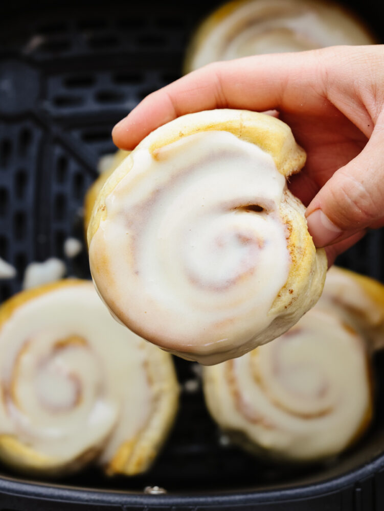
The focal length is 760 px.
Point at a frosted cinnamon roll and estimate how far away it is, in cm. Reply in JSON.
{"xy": [206, 236], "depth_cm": 24.0}
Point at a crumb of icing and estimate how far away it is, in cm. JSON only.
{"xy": [43, 273], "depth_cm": 36.1}
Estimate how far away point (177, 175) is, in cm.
24.2
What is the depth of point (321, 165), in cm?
29.4
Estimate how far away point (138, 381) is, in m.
0.314
